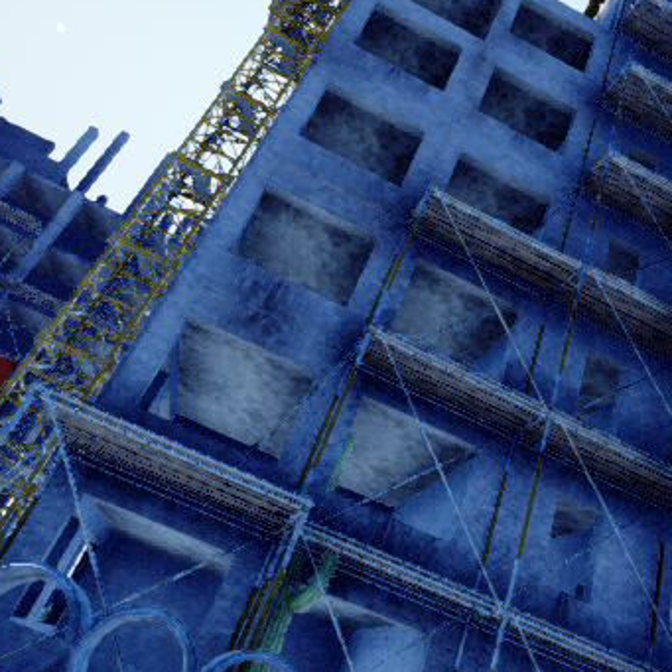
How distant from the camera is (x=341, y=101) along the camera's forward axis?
18.3 meters

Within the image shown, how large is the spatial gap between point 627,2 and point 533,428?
60.0ft

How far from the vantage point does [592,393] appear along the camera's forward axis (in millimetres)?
18156

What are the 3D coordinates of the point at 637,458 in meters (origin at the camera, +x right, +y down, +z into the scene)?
(6.20, 2.51, 12.32)

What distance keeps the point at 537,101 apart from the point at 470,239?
8069 millimetres

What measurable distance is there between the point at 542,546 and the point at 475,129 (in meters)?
11.5

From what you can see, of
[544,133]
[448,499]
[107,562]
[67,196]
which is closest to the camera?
[448,499]

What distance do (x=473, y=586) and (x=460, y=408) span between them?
3.67 meters

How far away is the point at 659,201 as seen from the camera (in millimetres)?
16888

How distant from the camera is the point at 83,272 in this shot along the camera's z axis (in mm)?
40997

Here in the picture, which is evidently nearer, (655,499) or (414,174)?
(655,499)

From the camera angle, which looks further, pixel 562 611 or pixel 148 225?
pixel 148 225

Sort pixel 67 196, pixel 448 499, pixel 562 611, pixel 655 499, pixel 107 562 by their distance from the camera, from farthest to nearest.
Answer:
pixel 67 196, pixel 107 562, pixel 448 499, pixel 655 499, pixel 562 611

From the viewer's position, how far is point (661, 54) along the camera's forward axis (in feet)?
70.6

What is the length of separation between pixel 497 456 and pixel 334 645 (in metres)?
9.01

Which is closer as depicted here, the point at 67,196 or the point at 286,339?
the point at 286,339

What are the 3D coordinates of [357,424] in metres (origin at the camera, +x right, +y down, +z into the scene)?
(0.61, 2.30, 16.09)

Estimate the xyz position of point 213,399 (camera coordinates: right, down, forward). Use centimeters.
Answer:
(-341, 184, 1828)

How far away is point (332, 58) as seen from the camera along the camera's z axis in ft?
58.1

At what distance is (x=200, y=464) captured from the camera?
8844 millimetres

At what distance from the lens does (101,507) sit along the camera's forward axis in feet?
50.2

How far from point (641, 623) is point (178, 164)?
83.6 feet

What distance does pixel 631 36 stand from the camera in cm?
2153
